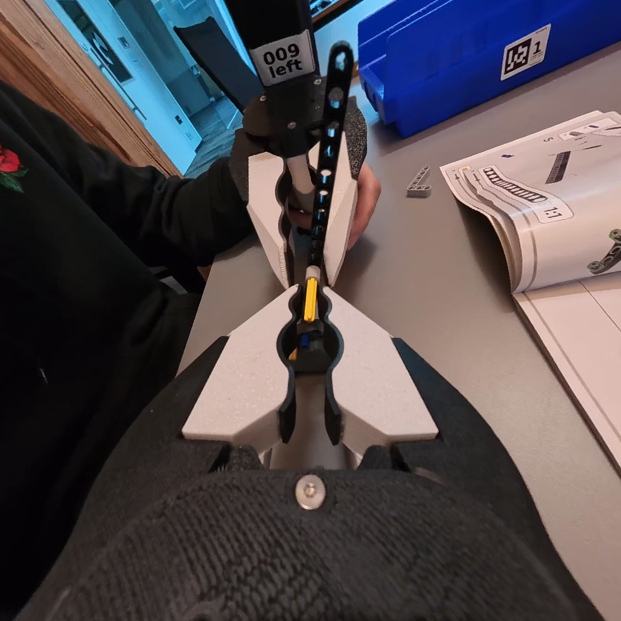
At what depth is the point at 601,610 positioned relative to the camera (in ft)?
0.288

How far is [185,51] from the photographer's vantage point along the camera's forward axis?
403.7 centimetres

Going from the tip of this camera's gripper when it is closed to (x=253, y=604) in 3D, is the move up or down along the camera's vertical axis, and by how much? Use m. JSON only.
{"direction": "down", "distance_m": 0.057}

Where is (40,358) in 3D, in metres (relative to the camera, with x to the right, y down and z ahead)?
(-0.219, 0.039, 0.211)

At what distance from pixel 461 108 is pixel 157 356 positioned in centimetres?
45.4

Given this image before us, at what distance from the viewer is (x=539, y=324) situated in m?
0.144

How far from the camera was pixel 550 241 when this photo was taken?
13.4 centimetres

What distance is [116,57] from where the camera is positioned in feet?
10.923

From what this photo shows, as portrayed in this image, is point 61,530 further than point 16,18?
No

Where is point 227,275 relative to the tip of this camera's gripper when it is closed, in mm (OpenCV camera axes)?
(-101, -28, 164)

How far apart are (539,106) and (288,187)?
0.950 ft

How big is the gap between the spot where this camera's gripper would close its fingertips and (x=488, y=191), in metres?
0.167

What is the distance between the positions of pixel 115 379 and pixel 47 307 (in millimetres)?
82

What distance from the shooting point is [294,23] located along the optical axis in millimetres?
154

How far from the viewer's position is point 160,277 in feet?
1.541

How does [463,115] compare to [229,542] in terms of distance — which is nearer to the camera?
[229,542]

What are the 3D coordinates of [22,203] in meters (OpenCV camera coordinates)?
(-0.251, -0.093, 0.226)

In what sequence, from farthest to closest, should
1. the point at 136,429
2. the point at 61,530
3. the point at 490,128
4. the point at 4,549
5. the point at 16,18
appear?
the point at 16,18
the point at 490,128
the point at 61,530
the point at 4,549
the point at 136,429

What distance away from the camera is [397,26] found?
1.262ft

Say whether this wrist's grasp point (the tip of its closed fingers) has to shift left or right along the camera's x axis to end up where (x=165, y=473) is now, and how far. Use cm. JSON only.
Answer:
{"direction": "left", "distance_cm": 3.1}

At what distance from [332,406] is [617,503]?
0.409 ft

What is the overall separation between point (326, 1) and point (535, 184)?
3.110 m

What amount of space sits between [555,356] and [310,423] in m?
0.139

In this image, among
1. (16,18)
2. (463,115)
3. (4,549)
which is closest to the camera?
(4,549)

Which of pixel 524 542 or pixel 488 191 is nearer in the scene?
pixel 524 542

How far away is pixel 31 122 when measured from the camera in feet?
0.895

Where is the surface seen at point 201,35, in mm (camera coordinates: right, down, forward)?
(-406, -1025, 970)
